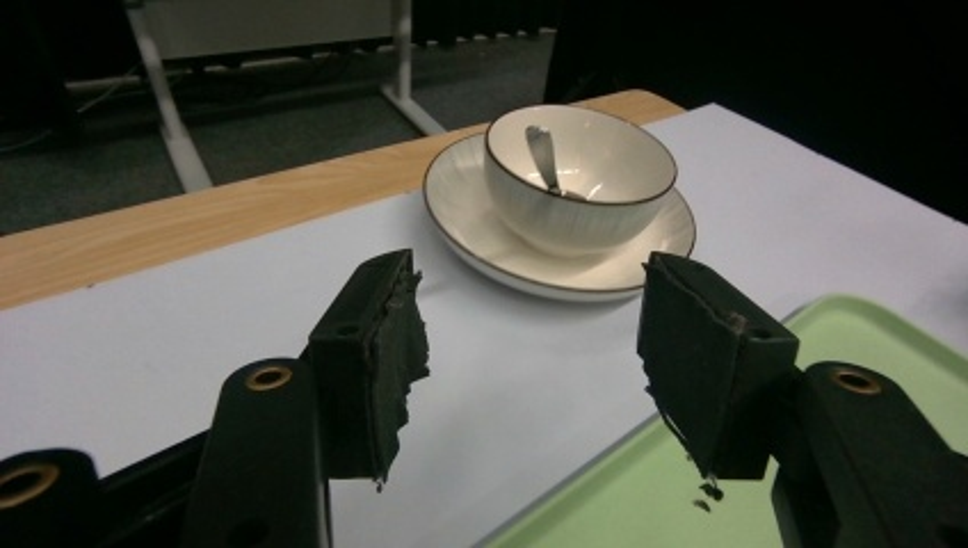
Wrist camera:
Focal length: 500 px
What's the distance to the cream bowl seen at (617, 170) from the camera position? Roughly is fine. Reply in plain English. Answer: The camera is separated from the cream bowl seen at (617, 170) by 33cm.
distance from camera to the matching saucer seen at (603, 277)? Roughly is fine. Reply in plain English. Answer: The matching saucer seen at (603, 277) lies at roughly 31cm from the camera.
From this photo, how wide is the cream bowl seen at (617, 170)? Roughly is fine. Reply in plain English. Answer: A gripper closing on the cream bowl seen at (617, 170) needs an opening of about 11cm.
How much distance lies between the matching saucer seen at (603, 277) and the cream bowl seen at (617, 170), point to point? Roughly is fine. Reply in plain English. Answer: From the matching saucer seen at (603, 277) to the cream bowl seen at (617, 170) it is 8cm.
